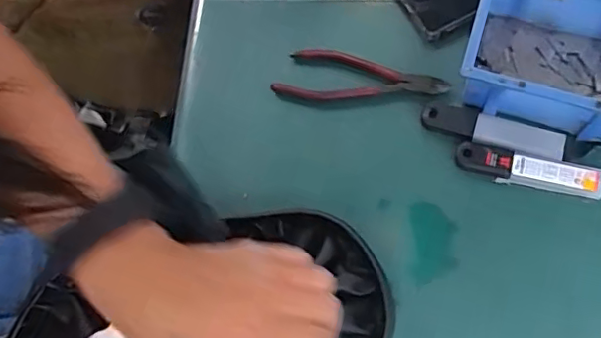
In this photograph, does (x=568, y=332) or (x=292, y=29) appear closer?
(x=568, y=332)

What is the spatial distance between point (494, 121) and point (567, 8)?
125 mm

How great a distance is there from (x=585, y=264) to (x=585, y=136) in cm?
11.1

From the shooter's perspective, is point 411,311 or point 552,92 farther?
point 411,311

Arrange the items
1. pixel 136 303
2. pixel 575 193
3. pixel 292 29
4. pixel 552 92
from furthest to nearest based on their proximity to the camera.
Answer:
1. pixel 292 29
2. pixel 575 193
3. pixel 552 92
4. pixel 136 303

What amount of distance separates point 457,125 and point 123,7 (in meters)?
0.611

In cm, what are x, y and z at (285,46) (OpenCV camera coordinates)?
(-1.3, -12.0, 54.7)

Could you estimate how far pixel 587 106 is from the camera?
0.412 meters

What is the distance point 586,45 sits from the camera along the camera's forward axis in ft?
1.620

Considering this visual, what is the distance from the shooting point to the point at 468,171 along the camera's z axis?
0.483 metres

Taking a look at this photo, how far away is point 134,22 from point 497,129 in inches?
25.39

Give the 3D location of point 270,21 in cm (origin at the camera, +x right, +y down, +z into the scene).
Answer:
(-2.9, -14.8, 55.9)

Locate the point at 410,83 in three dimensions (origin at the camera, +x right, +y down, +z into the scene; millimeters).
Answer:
(104, -81, 512)

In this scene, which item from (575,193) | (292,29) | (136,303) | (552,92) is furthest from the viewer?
(292,29)

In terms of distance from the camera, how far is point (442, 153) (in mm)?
491

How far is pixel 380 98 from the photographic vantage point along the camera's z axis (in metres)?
0.514

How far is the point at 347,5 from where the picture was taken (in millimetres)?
557

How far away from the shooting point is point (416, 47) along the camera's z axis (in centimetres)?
52.7

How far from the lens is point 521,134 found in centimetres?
47.9

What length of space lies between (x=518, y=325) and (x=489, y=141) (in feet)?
0.514

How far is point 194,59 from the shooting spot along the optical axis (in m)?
0.562

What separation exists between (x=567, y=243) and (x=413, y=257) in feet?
0.429

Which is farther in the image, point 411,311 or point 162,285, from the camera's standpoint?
point 411,311
